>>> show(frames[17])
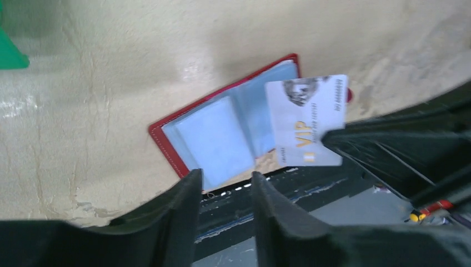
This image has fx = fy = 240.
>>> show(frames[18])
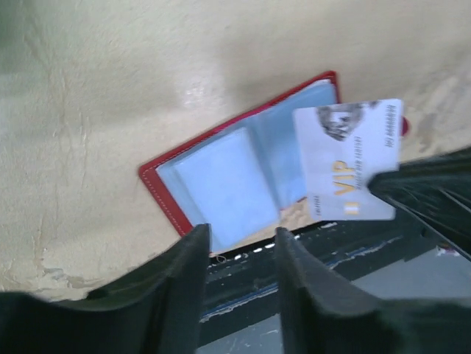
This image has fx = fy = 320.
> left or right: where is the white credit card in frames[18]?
right
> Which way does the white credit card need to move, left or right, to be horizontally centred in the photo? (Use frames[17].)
left
